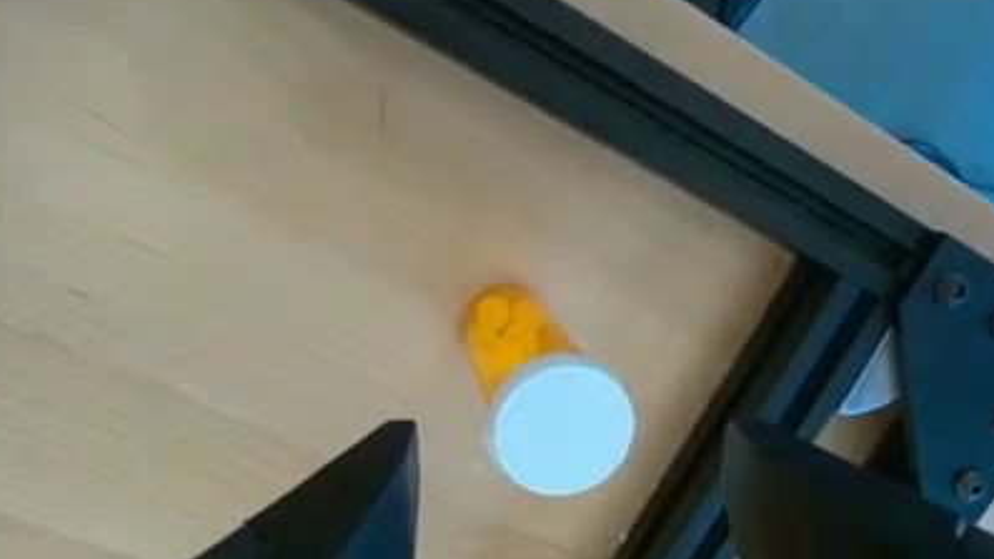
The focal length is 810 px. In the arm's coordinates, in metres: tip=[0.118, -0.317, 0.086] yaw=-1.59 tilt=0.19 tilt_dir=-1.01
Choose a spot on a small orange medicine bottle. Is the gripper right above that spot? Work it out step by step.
Small orange medicine bottle: pixel (564, 422)
Going straight down, the gripper lands at: (514, 387)
Gap right in the picture ≈ 0.010 m
Gap up in the picture ≈ -0.007 m
Picture right, in the arm's axes = (cos(yaw), sin(yaw)) = (cos(-1.59), sin(-1.59)) = (-0.019, -1.000)
Picture up, in the arm's axes = (-sin(yaw), cos(yaw)) = (1.000, -0.019)
Move = gap right · picture right + gap up · picture up = 0.010 · (-0.019, -1.000) + (-0.007) · (1.000, -0.019) = (-0.007, -0.010) m
New position = tip + move = (0.118, -0.317) + (-0.007, -0.010) = (0.111, -0.327) m
Distance to move = √((-0.007)² + (-0.010)²) = 0.012 m
Lined up (within 0.02 m)? 0.012 < 0.02, so yes
